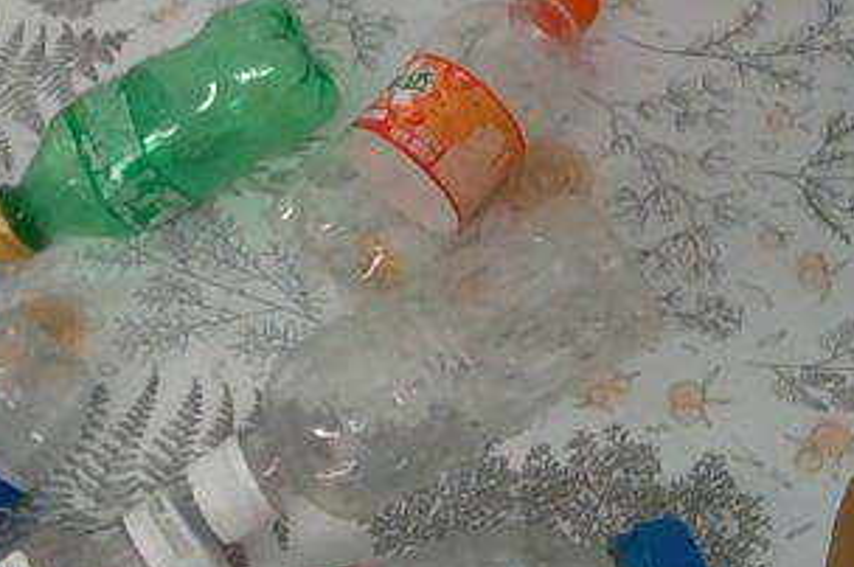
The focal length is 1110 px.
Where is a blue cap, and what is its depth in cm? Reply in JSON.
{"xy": [661, 559], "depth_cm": 31.9}
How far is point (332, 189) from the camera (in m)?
0.460
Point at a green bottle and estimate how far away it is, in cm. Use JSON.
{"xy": [150, 144], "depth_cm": 43.1}
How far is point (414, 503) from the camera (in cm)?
38.3
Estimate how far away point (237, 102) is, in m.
0.436
